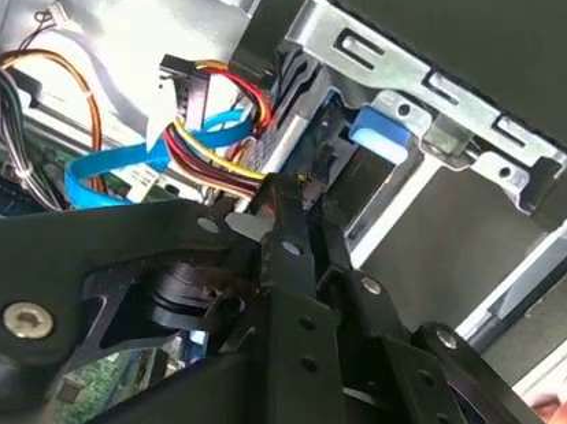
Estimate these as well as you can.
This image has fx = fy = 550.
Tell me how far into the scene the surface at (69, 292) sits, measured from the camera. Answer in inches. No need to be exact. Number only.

3

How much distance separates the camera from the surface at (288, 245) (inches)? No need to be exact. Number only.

5

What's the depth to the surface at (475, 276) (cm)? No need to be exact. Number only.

19

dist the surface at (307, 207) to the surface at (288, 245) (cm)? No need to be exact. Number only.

4

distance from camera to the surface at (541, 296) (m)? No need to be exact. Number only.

0.16

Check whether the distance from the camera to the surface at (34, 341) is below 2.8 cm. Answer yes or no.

no

